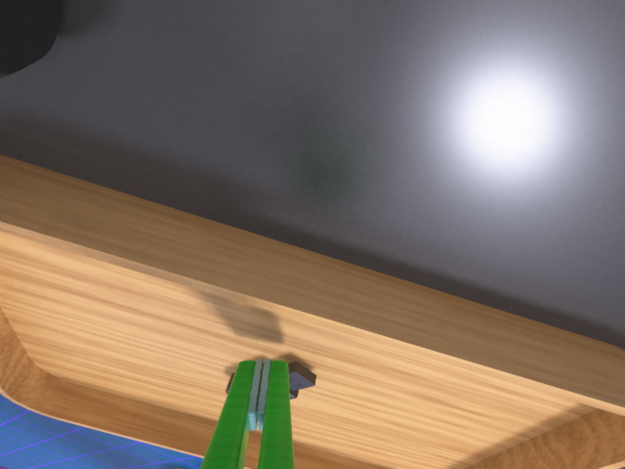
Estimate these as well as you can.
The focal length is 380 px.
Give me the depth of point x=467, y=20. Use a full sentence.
Relative to the camera, point x=467, y=20 sits at a depth of 65 millimetres.
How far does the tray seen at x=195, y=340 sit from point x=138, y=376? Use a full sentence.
Between point x=138, y=376 and the tray seen at x=195, y=340, the distance is 59 millimetres.
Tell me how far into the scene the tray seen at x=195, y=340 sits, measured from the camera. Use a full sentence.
The tray seen at x=195, y=340 lies at roughly 152 millimetres from the camera.
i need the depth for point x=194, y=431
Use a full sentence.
The camera's distance to point x=194, y=431 comes out to 208 millimetres.
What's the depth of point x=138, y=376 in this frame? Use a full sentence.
Point x=138, y=376 has a depth from the camera of 187 millimetres.
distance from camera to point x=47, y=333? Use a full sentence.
Point x=47, y=333 is at a depth of 170 millimetres.
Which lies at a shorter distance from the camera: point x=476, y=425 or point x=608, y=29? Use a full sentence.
Weighing point x=476, y=425 against point x=608, y=29 for camera distance, the nearer is point x=608, y=29.
